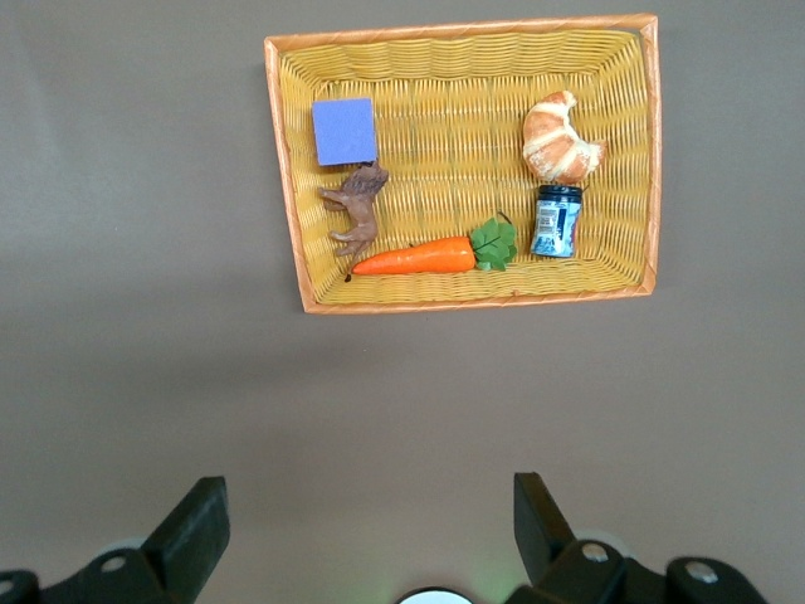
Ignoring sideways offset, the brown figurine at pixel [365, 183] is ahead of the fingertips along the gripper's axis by 39.8 cm.
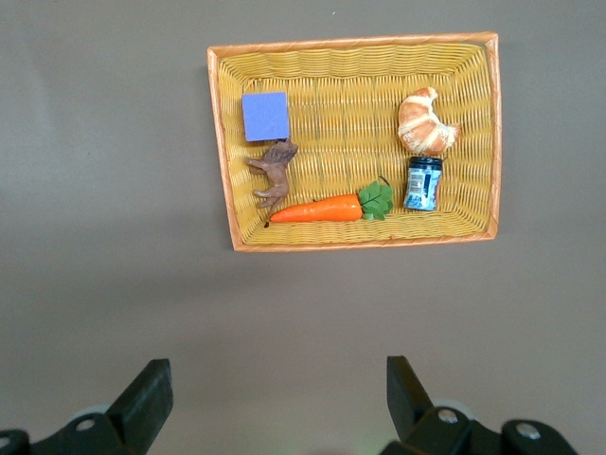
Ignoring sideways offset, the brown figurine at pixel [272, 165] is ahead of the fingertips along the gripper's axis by 40.1 cm.
